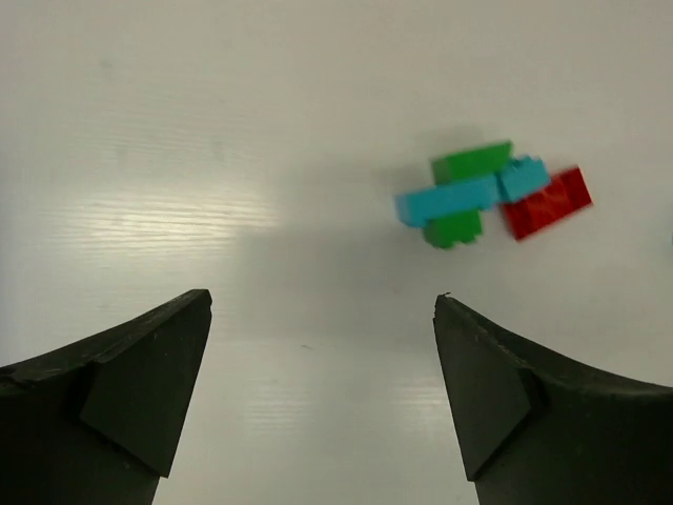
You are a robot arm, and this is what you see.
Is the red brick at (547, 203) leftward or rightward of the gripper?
right

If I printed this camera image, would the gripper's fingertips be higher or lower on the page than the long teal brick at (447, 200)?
lower

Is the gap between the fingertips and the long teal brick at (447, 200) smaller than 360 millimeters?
yep

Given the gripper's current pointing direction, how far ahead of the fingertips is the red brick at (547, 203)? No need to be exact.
approx. 0.14 meters

